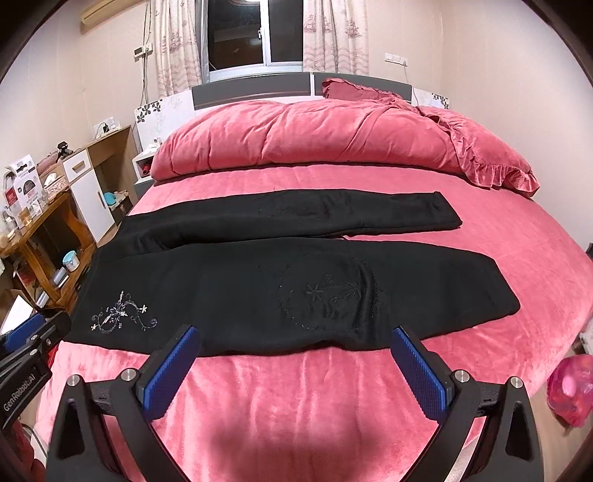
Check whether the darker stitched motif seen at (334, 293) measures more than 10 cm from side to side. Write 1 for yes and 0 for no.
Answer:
1
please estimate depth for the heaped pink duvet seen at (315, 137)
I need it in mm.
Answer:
616
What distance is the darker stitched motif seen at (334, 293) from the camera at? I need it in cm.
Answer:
30
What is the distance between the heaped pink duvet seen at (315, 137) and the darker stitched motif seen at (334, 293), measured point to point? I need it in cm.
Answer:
52
